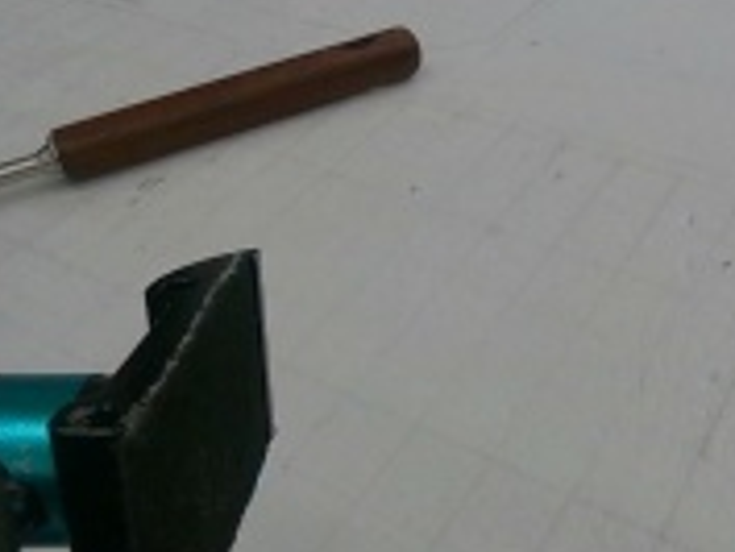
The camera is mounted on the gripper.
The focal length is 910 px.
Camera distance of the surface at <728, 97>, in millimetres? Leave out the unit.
297
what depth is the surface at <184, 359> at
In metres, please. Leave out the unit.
0.081
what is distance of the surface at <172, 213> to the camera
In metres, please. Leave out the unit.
0.276
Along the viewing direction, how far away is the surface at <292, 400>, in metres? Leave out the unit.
0.217
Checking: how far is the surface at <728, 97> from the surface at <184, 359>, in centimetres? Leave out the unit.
26.5
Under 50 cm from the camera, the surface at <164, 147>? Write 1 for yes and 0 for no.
1
